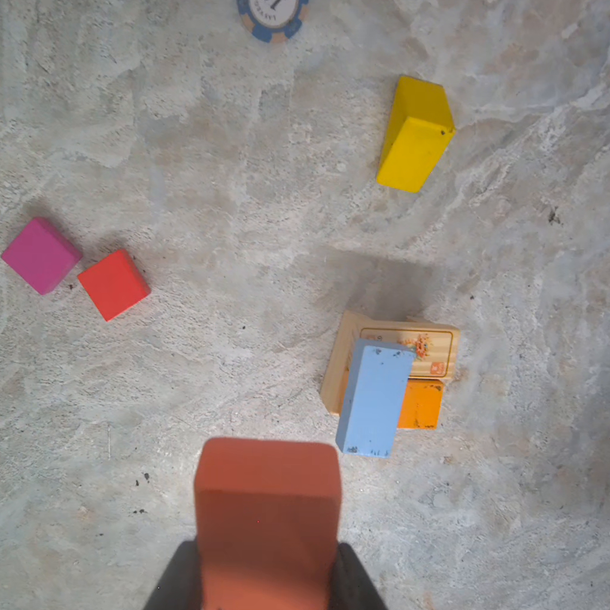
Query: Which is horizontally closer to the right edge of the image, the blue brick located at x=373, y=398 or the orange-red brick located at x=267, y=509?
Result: the blue brick
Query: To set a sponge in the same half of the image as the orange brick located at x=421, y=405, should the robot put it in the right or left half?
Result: right
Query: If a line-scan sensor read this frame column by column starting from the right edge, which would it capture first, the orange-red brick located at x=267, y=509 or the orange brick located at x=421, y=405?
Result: the orange brick
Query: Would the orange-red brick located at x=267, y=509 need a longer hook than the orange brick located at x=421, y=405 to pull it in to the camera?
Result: no
